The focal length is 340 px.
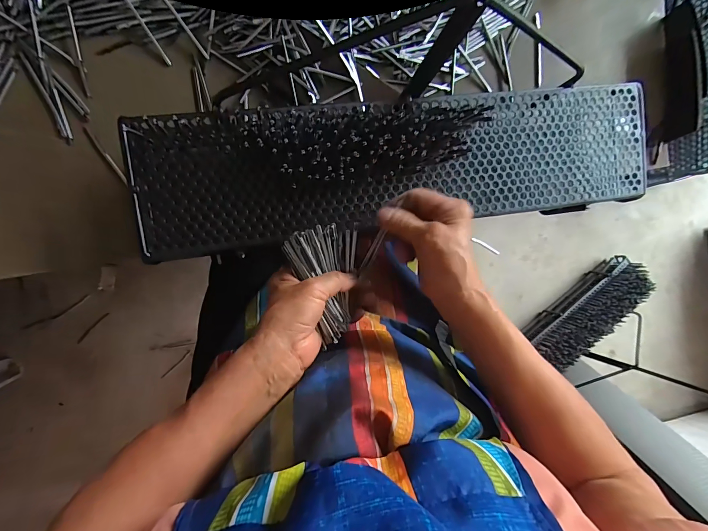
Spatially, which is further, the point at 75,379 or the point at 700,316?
the point at 700,316

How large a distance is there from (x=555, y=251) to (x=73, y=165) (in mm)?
1207

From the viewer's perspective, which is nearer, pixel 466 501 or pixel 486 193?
pixel 466 501

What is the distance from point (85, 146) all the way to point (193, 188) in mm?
183

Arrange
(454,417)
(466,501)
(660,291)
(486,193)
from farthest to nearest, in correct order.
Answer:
(660,291)
(486,193)
(454,417)
(466,501)

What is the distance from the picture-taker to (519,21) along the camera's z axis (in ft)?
0.884

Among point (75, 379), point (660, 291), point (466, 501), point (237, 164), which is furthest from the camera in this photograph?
point (660, 291)

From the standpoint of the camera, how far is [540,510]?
193 mm

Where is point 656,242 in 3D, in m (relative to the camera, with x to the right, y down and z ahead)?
(1.041, -0.078, 1.167)

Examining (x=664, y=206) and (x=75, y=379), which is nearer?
(x=75, y=379)

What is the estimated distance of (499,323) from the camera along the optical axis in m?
0.303

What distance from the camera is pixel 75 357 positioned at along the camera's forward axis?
0.850 metres

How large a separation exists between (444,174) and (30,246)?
0.513m

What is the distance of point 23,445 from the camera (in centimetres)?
91.2

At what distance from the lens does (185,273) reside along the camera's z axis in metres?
0.900

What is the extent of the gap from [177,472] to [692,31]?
2.729 ft

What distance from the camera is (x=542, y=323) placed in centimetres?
105.9

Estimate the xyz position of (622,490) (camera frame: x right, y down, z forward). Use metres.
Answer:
(0.207, 0.174, 0.262)

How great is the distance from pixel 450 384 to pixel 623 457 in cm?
15.1

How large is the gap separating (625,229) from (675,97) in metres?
0.774

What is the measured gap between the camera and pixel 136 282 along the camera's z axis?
2.889 feet

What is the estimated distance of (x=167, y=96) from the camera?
1.413 feet

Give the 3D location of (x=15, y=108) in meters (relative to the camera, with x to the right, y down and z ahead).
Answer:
(-0.399, -0.186, 0.400)
